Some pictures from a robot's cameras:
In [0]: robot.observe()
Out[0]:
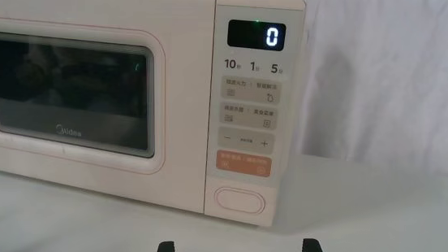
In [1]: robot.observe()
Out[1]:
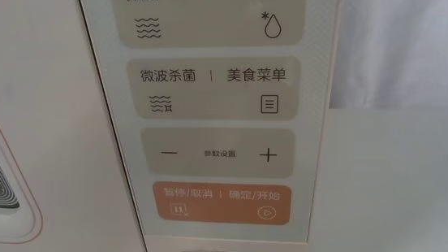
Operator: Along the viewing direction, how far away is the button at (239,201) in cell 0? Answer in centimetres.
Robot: around 35.8 centimeters
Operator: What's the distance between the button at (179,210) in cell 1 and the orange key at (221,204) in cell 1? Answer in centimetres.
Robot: around 2.0 centimeters
